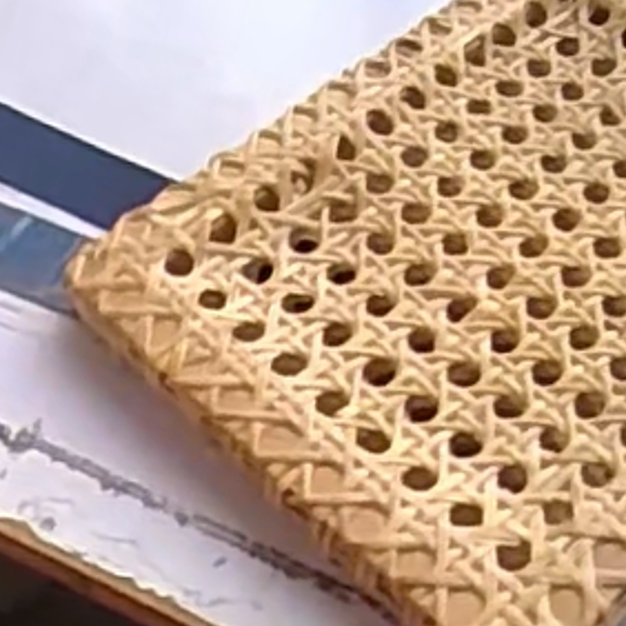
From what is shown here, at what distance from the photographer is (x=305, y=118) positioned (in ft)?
1.923

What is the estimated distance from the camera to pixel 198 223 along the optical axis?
0.559 metres

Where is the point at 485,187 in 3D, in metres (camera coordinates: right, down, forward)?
(0.077, -0.056, 0.573)

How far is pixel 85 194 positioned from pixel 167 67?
0.599 metres

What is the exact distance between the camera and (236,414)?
0.501 meters

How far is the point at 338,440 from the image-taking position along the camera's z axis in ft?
1.622

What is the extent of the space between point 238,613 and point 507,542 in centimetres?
10.1

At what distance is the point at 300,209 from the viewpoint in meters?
0.567

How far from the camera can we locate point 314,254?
0.559 meters

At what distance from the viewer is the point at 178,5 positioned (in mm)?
1141

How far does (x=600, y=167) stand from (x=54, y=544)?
0.279 meters

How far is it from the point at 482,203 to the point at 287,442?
148mm

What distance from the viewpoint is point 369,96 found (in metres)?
0.595

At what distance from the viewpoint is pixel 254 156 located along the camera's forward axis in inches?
22.74

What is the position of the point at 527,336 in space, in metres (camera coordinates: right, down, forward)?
(0.087, 0.010, 0.526)

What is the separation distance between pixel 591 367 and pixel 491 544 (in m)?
0.089

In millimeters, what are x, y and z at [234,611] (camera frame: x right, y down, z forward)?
(-27, 107, 487)
